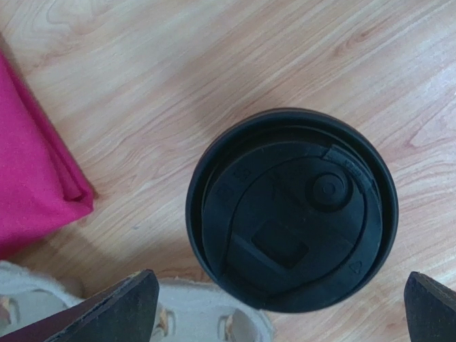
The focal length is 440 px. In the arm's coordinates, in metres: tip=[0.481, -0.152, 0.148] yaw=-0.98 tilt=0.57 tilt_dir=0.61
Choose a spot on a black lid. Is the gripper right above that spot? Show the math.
Black lid: pixel (293, 199)
Going straight down, the gripper lands at: (282, 252)
Offset right in the image ~ 0.004 m
Offset up in the image ~ 0.022 m
Image right, in the arm's axes = (cos(yaw), sin(yaw)) = (cos(-0.98), sin(-0.98)) = (0.557, -0.830)
Image up, in the arm's axes = (-sin(yaw), cos(yaw)) = (0.830, 0.557)
Move = offset right * image right + offset up * image up = 0.004 * (0.557, -0.830) + 0.022 * (0.830, 0.557) = (0.020, 0.009) m
Goal = tip + move = (0.481, -0.152) + (0.020, 0.009) = (0.501, -0.143) m
Length of the move = sqrt(0.020**2 + 0.009**2) = 0.022 m
Lined up (within 0.02 m)? 0.022 >= 0.02, so no
